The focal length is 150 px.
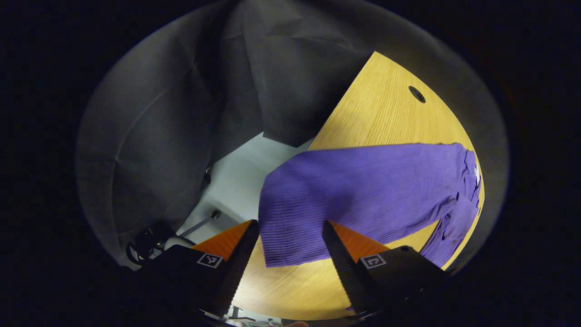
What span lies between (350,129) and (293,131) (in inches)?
23.33

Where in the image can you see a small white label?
(476, 171)

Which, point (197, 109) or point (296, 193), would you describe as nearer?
point (296, 193)

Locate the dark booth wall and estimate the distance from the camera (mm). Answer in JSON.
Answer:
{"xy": [182, 113], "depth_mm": 321}

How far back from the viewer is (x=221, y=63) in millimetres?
338

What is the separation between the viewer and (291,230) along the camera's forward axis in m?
0.136

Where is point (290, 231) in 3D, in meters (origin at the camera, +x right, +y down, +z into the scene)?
(0.001, 0.076, 0.136)

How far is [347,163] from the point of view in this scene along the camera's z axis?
15.8cm

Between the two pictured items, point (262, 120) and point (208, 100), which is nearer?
point (208, 100)

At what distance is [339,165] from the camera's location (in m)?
0.158

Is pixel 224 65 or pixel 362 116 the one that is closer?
pixel 362 116

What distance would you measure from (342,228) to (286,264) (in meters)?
0.076

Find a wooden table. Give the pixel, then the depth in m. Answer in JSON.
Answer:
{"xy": [386, 113], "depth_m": 0.189}

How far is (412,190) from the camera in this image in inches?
6.09

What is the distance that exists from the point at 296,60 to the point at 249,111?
0.359 metres

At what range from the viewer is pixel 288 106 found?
0.608 m

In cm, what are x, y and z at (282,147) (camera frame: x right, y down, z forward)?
(-5.0, -13.5, 93.8)

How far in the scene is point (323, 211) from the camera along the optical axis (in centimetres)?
14.6

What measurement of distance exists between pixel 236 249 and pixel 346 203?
0.406 feet

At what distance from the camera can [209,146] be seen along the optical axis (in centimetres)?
57.9
